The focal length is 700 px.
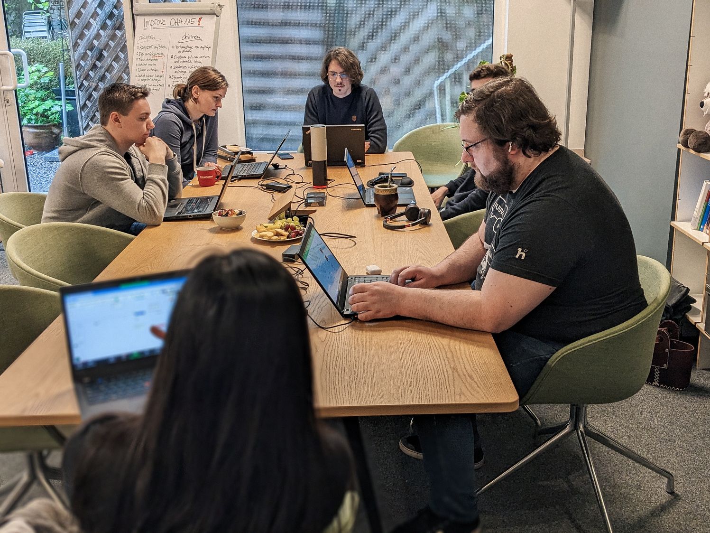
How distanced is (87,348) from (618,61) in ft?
14.1

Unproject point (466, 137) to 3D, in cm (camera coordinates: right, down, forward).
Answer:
(32, -37, 203)

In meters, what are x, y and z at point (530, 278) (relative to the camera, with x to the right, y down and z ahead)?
(0.44, 0.03, 1.76)

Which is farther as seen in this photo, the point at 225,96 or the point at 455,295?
the point at 225,96

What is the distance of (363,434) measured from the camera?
3.24ft

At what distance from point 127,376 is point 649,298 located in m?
1.51

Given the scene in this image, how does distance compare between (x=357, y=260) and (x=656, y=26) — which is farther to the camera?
(x=656, y=26)

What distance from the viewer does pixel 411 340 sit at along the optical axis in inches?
68.2

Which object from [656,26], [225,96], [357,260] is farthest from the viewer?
[225,96]

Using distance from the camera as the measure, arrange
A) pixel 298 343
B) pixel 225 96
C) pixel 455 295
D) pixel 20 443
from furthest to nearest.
pixel 225 96 → pixel 455 295 → pixel 20 443 → pixel 298 343

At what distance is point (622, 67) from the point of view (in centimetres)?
445

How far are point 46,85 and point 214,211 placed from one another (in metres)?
3.23

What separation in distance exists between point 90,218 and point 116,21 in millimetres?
3014

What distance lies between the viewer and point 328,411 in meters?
1.44

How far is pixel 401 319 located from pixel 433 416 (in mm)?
287

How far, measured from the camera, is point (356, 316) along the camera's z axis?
1856 mm

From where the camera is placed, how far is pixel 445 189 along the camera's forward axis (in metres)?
3.81

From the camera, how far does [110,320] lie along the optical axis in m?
1.04

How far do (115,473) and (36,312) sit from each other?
1.35m

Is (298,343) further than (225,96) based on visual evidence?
No

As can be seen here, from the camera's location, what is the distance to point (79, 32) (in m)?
5.30

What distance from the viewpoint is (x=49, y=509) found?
81cm

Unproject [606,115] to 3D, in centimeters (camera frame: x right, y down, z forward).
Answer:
(171, -103, 479)
